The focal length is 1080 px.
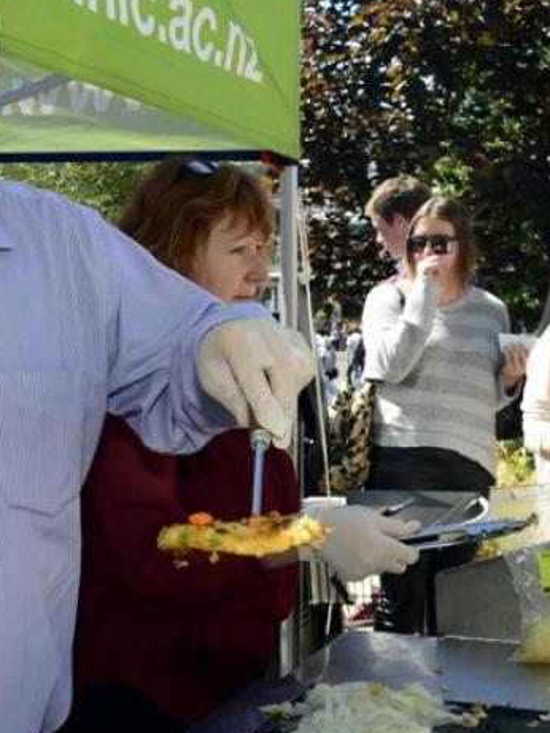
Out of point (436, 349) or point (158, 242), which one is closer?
point (158, 242)

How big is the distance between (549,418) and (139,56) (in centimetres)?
172

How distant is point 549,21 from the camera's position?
10.1 meters

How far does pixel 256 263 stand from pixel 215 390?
1005 mm

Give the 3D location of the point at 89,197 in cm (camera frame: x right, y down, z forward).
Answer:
(-197, -180, 1153)

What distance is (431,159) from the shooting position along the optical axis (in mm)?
9965

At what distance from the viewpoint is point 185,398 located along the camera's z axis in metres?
1.83

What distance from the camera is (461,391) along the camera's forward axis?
441 cm

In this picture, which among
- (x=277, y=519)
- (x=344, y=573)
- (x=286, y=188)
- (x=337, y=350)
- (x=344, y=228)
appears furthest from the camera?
(x=337, y=350)

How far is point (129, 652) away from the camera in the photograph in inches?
84.3

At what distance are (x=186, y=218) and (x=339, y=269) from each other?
22.9 ft

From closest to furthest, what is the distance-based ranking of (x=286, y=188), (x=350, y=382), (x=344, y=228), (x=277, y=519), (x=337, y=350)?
(x=277, y=519) → (x=286, y=188) → (x=350, y=382) → (x=344, y=228) → (x=337, y=350)

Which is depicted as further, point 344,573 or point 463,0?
point 463,0

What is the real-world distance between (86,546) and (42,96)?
2861 millimetres

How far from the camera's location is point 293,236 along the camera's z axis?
413 centimetres

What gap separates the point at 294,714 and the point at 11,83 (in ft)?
10.4

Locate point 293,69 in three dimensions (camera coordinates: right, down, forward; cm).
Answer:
(6, -103, 372)

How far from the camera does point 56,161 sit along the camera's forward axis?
16.4 ft

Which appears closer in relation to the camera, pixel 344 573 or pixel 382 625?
pixel 344 573

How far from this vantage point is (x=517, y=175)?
10165 millimetres

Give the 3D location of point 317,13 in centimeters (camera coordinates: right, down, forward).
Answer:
(40, -334, 1018)

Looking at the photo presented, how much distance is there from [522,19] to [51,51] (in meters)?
8.62

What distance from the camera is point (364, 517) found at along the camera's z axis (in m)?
2.25
